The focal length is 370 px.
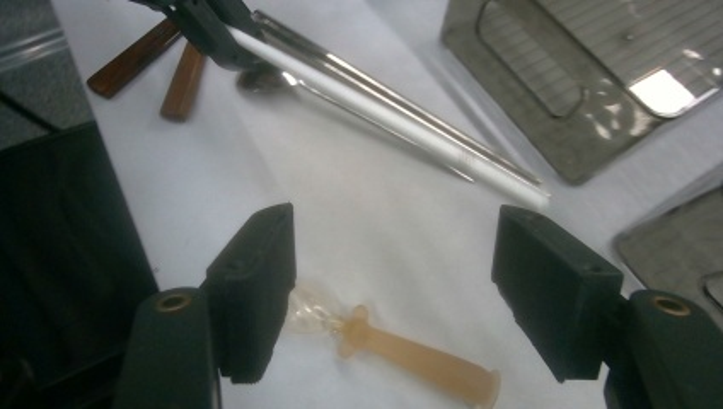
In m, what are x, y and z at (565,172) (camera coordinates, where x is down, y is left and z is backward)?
(-0.020, -0.128, -0.232)

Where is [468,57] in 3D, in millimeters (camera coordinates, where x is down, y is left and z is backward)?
(-104, -75, -260)

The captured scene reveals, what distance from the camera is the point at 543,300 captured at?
0.261 feet

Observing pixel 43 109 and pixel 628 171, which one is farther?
pixel 43 109

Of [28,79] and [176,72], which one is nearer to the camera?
[176,72]

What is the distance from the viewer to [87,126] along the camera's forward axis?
38.4cm

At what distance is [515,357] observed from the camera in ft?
0.647

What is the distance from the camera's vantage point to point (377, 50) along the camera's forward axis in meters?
0.275

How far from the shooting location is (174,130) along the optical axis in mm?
243

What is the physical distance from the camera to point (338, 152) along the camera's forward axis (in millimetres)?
241

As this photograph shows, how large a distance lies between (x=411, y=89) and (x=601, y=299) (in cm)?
21.9

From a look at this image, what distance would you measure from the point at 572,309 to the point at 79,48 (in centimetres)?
33.9

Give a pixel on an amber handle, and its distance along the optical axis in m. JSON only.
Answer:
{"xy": [410, 353], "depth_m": 0.185}

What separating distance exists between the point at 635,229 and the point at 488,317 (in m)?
0.097

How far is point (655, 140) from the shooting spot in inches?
9.93

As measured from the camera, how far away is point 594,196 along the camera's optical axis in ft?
0.771

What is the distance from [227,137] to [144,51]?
0.298 feet

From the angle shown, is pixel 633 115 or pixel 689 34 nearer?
pixel 633 115
